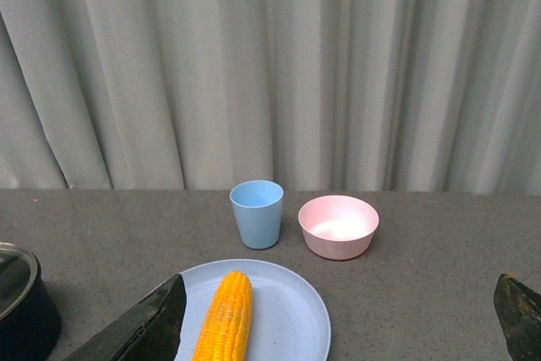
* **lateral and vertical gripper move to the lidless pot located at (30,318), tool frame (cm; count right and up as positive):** [-28, -22]
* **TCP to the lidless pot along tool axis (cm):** 19
